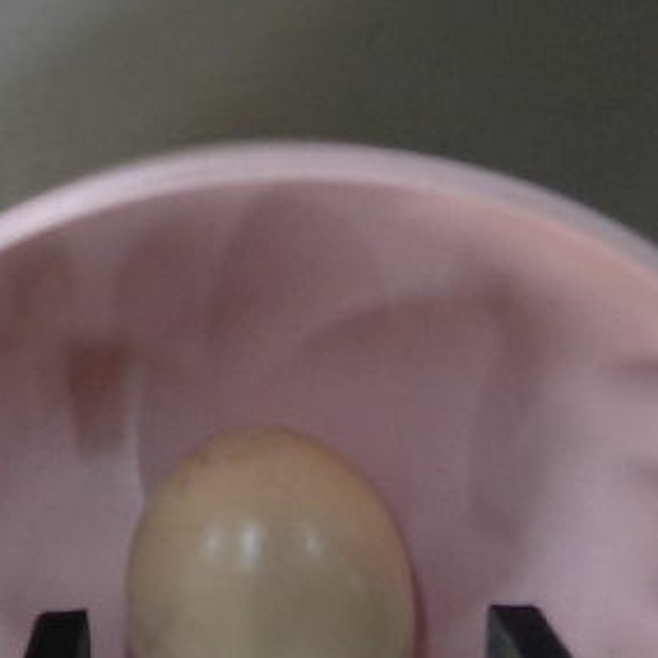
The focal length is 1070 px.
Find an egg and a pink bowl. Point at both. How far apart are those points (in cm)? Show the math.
Egg: pixel (269, 566), depth: about 14.3 cm
Pink bowl: pixel (582, 441), depth: about 15.2 cm
Gap in the image plane: about 4.7 cm
Depth gap = 15.2 - 14.3 = 0.9 cm
Distance = sqrt(gap in the image plane^2 + depth gap^2) = sqrt(4.7^2 + 0.9^2) = 4.8 cm
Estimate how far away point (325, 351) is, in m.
0.165
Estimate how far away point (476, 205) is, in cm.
12.0
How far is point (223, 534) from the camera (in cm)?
14.5
